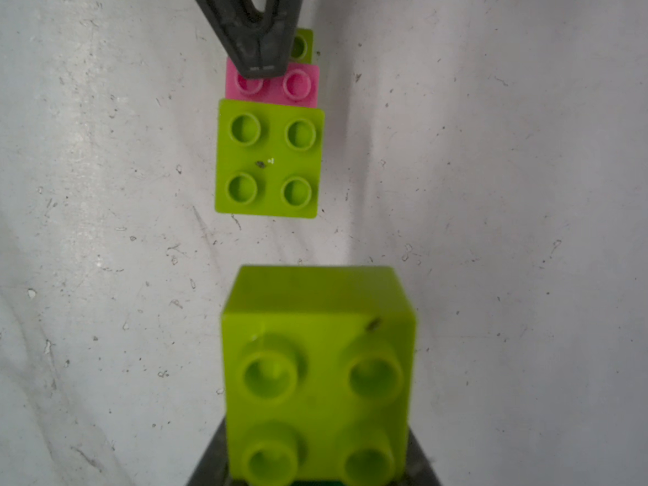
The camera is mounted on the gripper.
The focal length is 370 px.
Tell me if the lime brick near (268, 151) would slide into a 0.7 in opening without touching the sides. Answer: no
